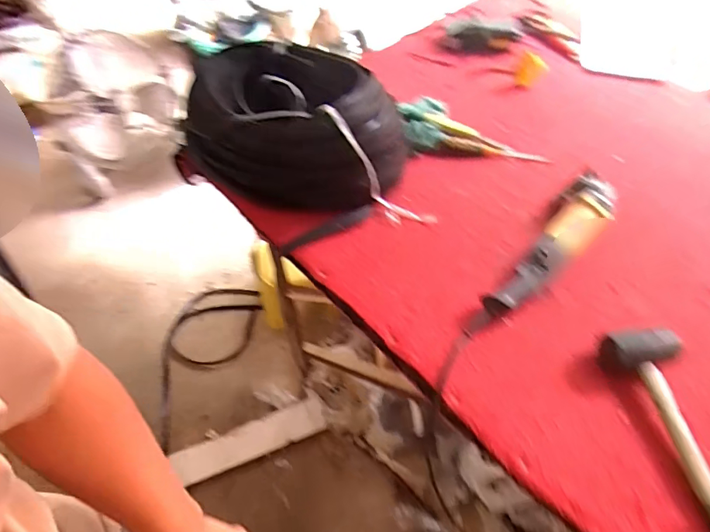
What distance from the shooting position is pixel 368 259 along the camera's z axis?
2.632 ft

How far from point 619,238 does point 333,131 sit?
20.63 inches

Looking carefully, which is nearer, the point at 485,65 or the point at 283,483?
the point at 485,65

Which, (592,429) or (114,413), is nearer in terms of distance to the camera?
(114,413)

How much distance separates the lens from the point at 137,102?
2.005m

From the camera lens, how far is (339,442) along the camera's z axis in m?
1.407

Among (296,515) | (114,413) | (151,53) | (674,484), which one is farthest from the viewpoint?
(151,53)

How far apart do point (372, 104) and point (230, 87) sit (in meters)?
0.359

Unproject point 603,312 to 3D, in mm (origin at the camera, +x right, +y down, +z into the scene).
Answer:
(390, 73, 715)

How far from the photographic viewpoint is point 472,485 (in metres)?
1.056

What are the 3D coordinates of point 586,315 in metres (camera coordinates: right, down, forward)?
(0.362, 0.078, 0.711)

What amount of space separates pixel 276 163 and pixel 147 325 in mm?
1125

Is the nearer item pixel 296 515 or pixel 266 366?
pixel 296 515

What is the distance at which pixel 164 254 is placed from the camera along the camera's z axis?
6.103 feet

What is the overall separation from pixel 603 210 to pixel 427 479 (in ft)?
2.507

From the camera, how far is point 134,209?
2.023 m

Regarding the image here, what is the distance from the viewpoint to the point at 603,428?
616 millimetres

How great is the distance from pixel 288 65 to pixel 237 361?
3.351 feet

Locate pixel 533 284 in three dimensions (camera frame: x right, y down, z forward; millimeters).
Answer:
(292, 30, 742)

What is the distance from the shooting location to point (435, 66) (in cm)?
115.8

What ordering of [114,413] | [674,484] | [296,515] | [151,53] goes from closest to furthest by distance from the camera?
[114,413]
[674,484]
[296,515]
[151,53]

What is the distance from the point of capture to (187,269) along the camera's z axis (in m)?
1.798

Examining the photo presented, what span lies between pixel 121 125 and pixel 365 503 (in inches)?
73.97
